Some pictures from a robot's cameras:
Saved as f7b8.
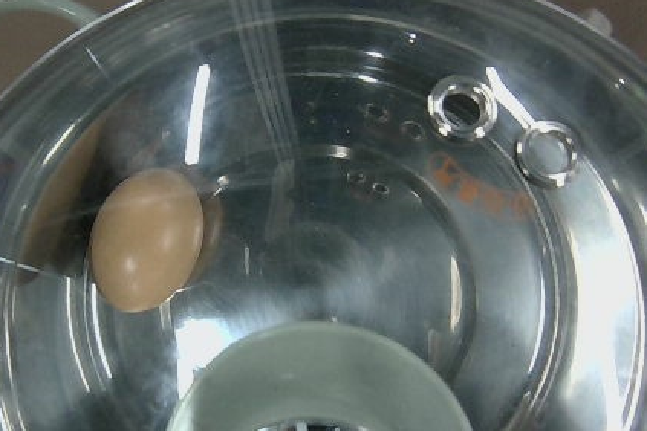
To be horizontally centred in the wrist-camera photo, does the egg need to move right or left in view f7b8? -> Right.
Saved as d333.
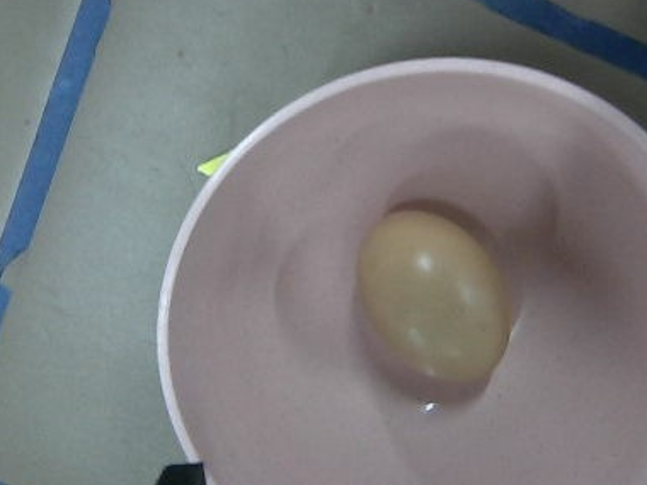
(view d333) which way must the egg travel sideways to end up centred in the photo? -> Left.
